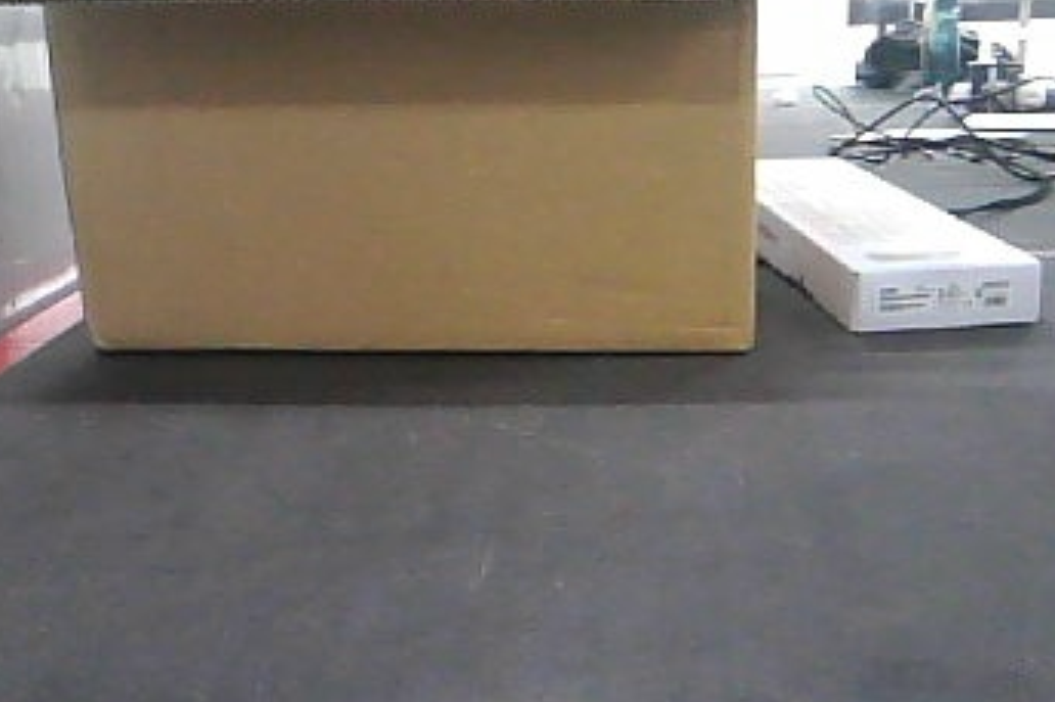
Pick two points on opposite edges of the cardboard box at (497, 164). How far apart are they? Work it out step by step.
Actual size: about 44.1 cm
Edges: (65, 164), (752, 164)
Size in pixels = 752 - 65 = 687 px
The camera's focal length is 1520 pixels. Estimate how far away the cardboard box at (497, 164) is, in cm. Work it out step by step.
Depth = focal length * actual size / size in pixels = 1520 * 44.1 / 687 = 97.6 cm
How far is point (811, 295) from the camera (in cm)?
117.0
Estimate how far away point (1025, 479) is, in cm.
77.0
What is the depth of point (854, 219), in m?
1.235
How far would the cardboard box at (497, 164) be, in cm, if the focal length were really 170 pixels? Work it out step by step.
Depth = focal length * actual size / size in pixels = 170 * 44.1 / 687 = 10.9 cm
